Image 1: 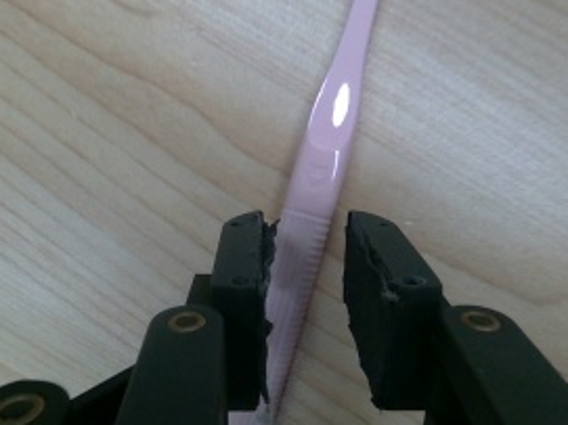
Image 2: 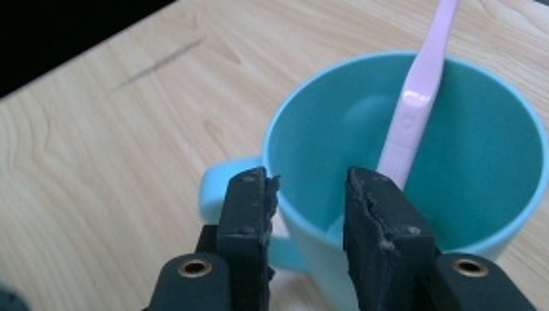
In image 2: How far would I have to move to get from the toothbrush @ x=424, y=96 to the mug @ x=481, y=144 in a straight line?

3.6 cm.

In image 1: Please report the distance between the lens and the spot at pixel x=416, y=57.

11.4 cm.

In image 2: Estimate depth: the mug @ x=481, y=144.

15.8 cm.

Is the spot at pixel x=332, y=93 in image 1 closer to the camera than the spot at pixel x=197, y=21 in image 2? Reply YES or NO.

YES.

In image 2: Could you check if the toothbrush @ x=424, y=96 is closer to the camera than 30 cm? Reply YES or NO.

YES.

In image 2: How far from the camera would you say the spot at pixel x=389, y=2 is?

34.7 cm.

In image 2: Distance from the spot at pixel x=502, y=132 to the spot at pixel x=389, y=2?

23.3 cm.

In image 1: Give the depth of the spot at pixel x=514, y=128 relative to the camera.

11.3 cm.

